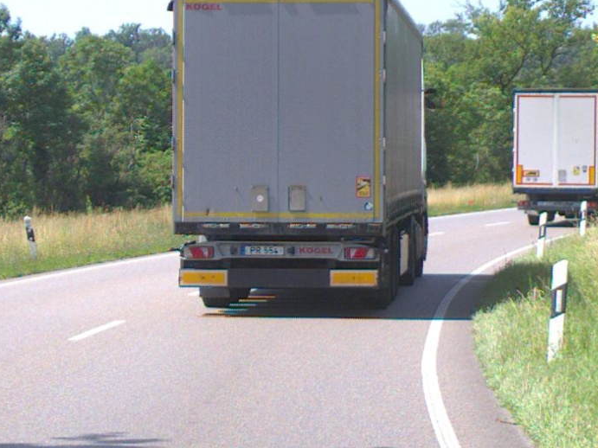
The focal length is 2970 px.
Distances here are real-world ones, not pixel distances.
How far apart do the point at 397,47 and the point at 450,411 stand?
1377 centimetres

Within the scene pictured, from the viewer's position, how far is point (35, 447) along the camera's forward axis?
1771 cm

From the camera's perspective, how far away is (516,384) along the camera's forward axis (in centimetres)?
2337

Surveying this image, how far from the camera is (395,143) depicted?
3408 cm

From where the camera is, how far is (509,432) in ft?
62.5

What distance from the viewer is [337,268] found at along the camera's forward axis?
1379 inches

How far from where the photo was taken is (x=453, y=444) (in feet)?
59.8

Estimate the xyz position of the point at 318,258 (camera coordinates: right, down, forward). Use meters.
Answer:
(0.22, 0.40, 34.61)

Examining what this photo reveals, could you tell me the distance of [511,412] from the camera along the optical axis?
20.9 meters

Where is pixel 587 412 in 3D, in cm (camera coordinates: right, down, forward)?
(180, 117, 1857)

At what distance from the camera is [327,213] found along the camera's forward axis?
34398 mm

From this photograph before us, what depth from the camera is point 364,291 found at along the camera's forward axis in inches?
1404

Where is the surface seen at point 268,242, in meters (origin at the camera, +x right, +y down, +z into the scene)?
(-0.35, 0.22, 34.46)
